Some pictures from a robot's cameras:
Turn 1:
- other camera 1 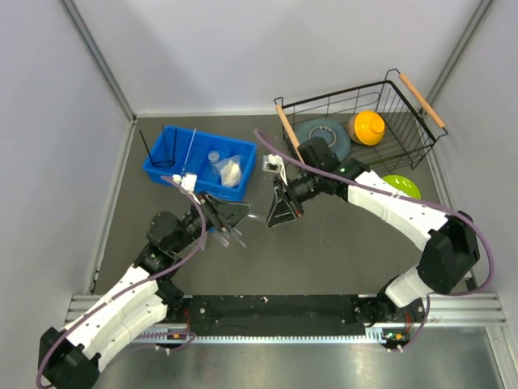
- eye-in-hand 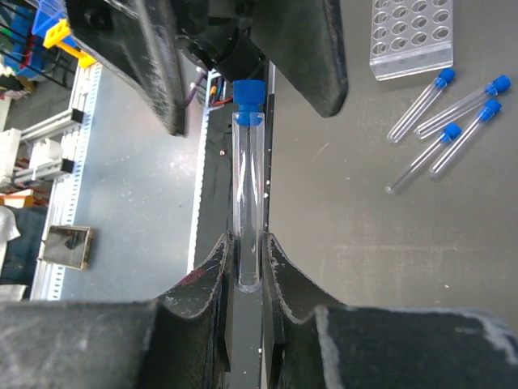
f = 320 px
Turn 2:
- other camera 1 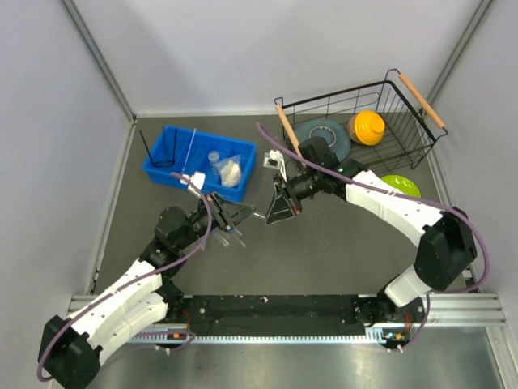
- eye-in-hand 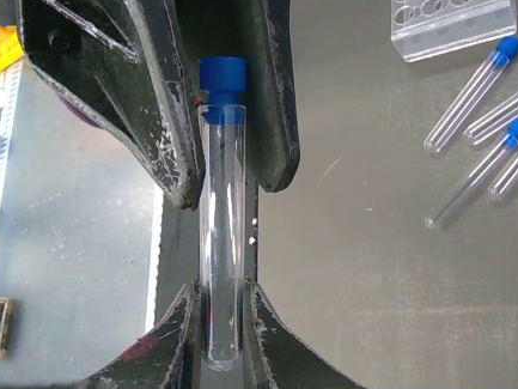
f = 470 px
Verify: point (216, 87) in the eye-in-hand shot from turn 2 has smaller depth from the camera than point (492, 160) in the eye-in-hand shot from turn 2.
yes
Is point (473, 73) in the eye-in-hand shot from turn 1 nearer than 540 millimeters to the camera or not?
yes
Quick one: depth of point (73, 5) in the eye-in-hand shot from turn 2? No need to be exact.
Roughly 131 millimeters.
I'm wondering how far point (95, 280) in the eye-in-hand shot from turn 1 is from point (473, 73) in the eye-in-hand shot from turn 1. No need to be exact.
Best guess: 624 millimeters.
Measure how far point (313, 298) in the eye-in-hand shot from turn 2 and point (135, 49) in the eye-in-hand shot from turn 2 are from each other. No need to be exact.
approx 280 millimeters
